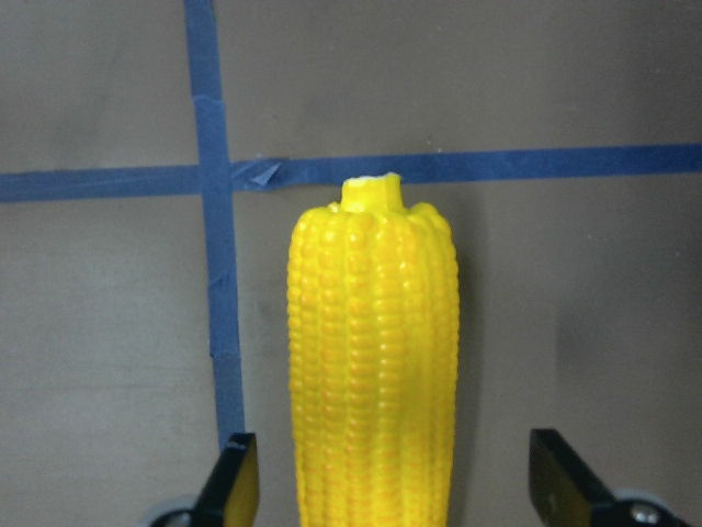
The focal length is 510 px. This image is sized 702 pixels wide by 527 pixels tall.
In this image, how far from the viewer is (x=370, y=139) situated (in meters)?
0.171

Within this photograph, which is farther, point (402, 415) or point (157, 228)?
point (157, 228)

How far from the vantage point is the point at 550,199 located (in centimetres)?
17.5

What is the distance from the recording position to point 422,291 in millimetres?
138

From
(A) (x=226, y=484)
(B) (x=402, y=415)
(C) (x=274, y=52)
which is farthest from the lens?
(C) (x=274, y=52)

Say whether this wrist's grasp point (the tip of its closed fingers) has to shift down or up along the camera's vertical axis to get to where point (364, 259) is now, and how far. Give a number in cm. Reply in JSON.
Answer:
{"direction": "up", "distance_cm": 5.9}

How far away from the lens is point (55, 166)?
171 millimetres

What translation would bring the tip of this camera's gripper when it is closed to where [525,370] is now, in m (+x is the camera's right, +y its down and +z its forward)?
(0.050, -0.020, 0.023)

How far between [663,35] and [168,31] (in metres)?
0.163

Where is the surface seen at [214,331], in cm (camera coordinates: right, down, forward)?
(-4.9, 2.3, 17.9)

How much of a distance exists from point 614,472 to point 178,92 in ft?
0.677

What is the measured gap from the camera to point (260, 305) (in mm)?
178

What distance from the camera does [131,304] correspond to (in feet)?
0.583

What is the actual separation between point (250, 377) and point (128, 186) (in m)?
0.078

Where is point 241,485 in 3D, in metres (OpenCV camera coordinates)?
(-0.028, 0.056, 0.129)

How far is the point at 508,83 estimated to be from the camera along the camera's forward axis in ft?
0.554

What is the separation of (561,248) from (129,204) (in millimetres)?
149

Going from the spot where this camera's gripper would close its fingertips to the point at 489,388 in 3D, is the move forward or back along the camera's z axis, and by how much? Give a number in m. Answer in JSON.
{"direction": "forward", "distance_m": 0.023}

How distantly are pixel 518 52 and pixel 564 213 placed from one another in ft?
0.184

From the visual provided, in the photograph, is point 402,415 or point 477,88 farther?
point 477,88

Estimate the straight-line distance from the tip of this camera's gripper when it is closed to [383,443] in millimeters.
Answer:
22

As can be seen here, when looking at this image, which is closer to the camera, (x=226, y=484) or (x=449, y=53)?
(x=226, y=484)

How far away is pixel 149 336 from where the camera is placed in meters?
0.179

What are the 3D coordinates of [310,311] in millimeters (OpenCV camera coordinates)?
(-12, 13, 142)

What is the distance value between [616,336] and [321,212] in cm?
11.7

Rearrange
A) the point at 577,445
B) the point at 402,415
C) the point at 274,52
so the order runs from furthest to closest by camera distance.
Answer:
the point at 577,445
the point at 274,52
the point at 402,415

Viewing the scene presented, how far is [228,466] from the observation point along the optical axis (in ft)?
0.424
